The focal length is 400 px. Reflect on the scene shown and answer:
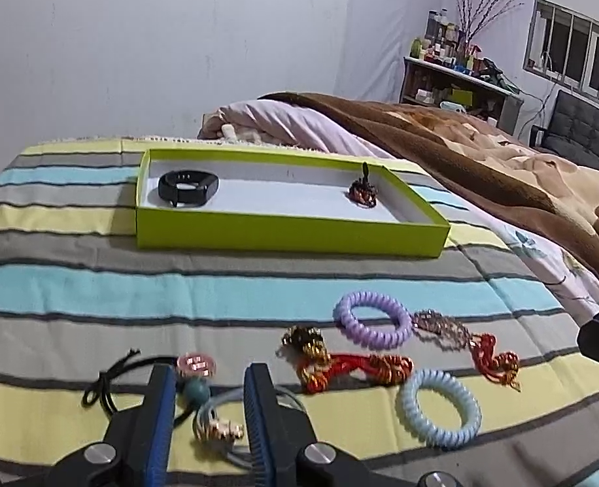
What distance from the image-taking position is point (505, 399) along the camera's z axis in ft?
0.757

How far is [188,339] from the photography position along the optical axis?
219mm

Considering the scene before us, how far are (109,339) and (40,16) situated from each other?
1199mm

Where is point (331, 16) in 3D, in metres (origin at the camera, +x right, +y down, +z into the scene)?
(0.209, -1.100, 1.741)

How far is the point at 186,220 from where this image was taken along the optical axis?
0.282 metres

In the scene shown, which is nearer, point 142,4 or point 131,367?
point 131,367

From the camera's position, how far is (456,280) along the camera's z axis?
0.345 meters

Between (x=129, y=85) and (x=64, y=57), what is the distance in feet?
0.847

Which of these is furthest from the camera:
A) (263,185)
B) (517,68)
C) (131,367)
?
(517,68)

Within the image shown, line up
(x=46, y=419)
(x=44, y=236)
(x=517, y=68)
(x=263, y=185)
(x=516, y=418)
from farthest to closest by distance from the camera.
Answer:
(x=517, y=68) → (x=263, y=185) → (x=44, y=236) → (x=516, y=418) → (x=46, y=419)

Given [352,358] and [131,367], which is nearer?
[131,367]

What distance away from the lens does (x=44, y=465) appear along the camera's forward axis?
0.127m

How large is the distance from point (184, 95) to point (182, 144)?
1017 mm

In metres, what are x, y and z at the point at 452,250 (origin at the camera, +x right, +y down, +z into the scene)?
(0.159, 0.005, 0.393)

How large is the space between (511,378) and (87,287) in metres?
0.299

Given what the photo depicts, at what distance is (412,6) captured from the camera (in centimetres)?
217.6

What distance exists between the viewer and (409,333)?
261 millimetres

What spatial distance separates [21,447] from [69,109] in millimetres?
1266

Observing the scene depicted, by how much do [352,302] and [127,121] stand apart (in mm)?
1270

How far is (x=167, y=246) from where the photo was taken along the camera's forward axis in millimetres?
289

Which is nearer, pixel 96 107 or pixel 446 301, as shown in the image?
pixel 446 301

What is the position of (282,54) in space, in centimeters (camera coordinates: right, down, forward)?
(-4.1, -83.1, 164.2)

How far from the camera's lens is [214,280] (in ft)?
0.893
